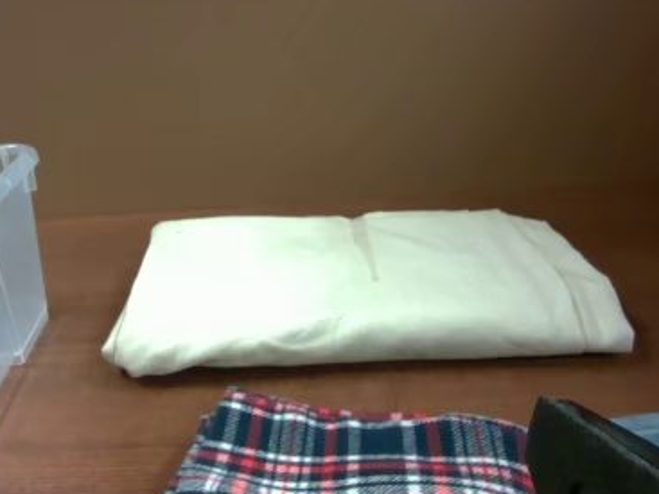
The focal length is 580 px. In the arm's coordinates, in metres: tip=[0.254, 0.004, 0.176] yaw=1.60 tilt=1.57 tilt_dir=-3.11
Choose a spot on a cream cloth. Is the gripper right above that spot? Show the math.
Cream cloth: at (367, 293)
Going straight down, the gripper lands: below the image
Offset right in the image ≈ 0.061 m
Offset up in the image ≈ 0.268 m
Image right, in the arm's axes = (cos(yaw), sin(yaw)) = (cos(1.60), sin(1.60)) = (-0.029, 1.000)
Image up, in the arm's axes = (-sin(yaw), cos(yaw)) = (-1.000, -0.029)
Move = offset right * image right + offset up * image up = 0.061 * (-0.029, 1.000) + 0.268 * (-1.000, -0.029) = (-0.270, 0.053) m
Target = tip + move = (0.254, 0.004) + (-0.270, 0.053) = (-0.016, 0.057) m
Length of the move = sqrt((-0.270)^2 + 0.053^2) = 0.275 m
Lined up (within 0.02 m)? 0.275 >= 0.02, so no
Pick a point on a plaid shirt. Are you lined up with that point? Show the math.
Plaid shirt: at (358, 464)
Going straight down, the gripper lands: below the image
Offset right in the image ≈ 0.035 m
Offset up in the image ≈ 0.124 m
Image right, in the arm's axes = (cos(yaw), sin(yaw)) = (cos(1.60), sin(1.60)) = (-0.029, 1.000)
Image up, in the arm's axes = (-sin(yaw), cos(yaw)) = (-1.000, -0.029)
Move = offset right * image right + offset up * image up = 0.035 * (-0.029, 1.000) + 0.124 * (-1.000, -0.029) = (-0.125, 0.031) m
Target = tip + move = (0.254, 0.004) + (-0.125, 0.031) = (0.129, 0.035) m
Length of the move = sqrt((-0.125)^2 + 0.031^2) = 0.129 m
Lined up (within 0.02 m)? 0.129 >= 0.02, so no
